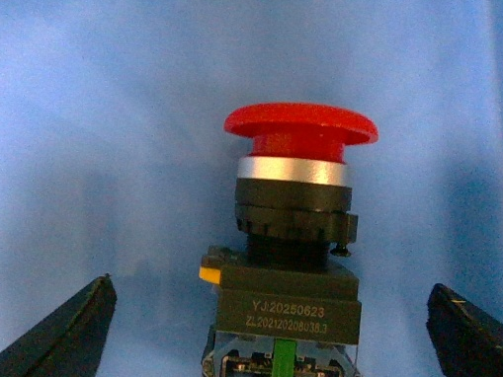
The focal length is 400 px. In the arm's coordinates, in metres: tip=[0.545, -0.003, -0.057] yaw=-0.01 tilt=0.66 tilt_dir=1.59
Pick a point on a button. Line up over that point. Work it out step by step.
Button: pixel (293, 270)
Going straight down, the gripper lands at: (263, 280)
Gap right in the image ≈ 0.005 m
Gap up in the image ≈ 0.003 m
Image right, in the arm's axes = (cos(yaw), sin(yaw)) = (cos(-0.01), sin(-0.01)) = (1.000, -0.010)
Image up, in the arm's axes = (-sin(yaw), cos(yaw)) = (0.010, 1.000)
Move = gap right × image right + gap up × image up = 0.005 × (1.000, -0.010) + 0.003 × (0.010, 1.000) = (0.005, 0.003) m
New position = tip + move = (0.545, -0.003) + (0.005, 0.003) = (0.550, 0.000) m
Distance to move = √(0.005² + 0.003²) = 0.006 m
Already lined up (within 0.02 m)? 0.006 < 0.02, so yes
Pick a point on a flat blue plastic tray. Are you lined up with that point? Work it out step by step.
Flat blue plastic tray: pixel (60, 104)
Going straight down, the gripper lands at: (263, 280)
Gap right in the image ≈ -0.064 m
Gap up in the image ≈ 0.052 m
Image right, in the arm's axes = (cos(yaw), sin(yaw)) = (cos(-0.01), sin(-0.01)) = (1.000, -0.010)
Image up, in the arm's axes = (-sin(yaw), cos(yaw)) = (0.010, 1.000)
Move = gap right × image right + gap up × image up = -0.064 × (1.000, -0.010) + 0.052 × (0.010, 1.000) = (-0.063, 0.053) m
New position = tip + move = (0.545, -0.003) + (-0.063, 0.053) = (0.482, 0.050) m
Distance to move = √((-0.063)² + 0.053²) = 0.082 m
Lined up (within 0.02 m)? 0.082 ≥ 0.02, so no
